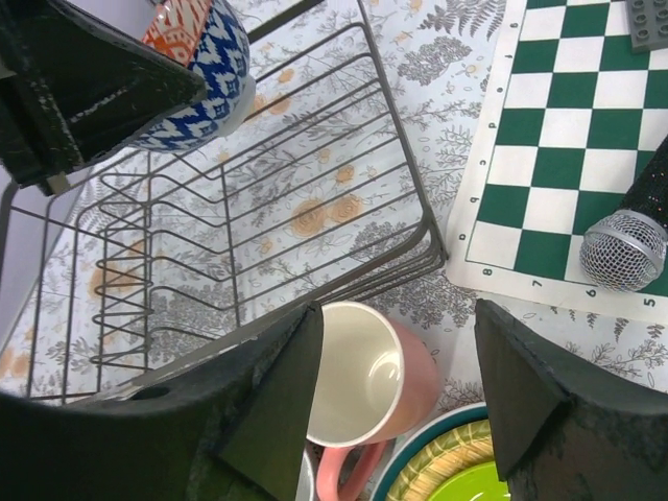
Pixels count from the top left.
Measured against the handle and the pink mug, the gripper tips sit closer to the handle.
